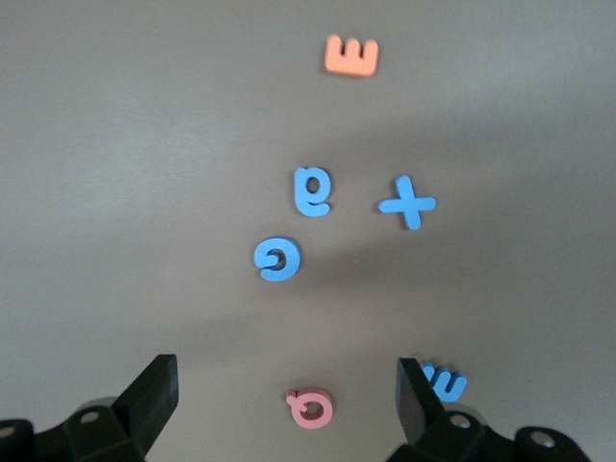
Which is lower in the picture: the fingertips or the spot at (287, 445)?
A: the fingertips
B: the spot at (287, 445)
B

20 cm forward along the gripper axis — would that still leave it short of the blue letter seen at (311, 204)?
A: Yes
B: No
B

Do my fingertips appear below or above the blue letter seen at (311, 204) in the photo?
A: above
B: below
B

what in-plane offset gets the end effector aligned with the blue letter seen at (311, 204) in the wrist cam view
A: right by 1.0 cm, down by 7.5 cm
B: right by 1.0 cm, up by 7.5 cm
B

